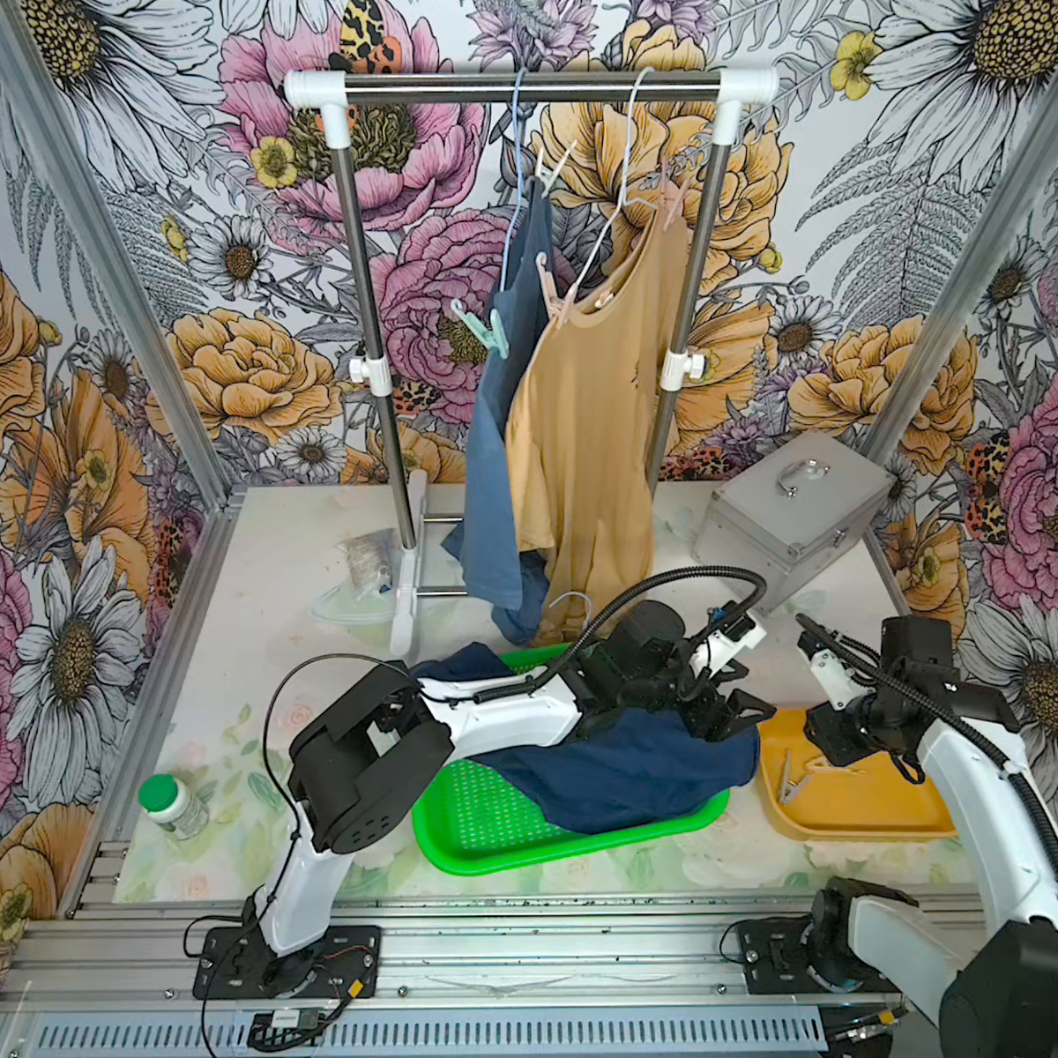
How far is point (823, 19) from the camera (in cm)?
74.7
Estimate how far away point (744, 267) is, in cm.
95.8
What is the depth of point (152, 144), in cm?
83.3
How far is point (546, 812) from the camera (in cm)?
84.8
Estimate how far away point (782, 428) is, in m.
1.186
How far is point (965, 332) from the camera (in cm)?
98.4
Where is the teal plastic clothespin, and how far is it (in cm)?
(494, 336), 63.0 cm
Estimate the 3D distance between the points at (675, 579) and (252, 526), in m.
0.857
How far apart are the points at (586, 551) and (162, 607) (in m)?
0.695
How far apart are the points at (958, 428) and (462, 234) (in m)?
0.785
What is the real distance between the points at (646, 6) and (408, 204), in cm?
35.3
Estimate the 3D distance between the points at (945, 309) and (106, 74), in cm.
114.2
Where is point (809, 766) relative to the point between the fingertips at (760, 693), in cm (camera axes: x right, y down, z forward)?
10.2, 11.9, 9.9
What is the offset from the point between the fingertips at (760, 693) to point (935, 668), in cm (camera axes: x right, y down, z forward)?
11.3, -5.6, -14.8
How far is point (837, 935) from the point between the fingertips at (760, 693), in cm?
25.0
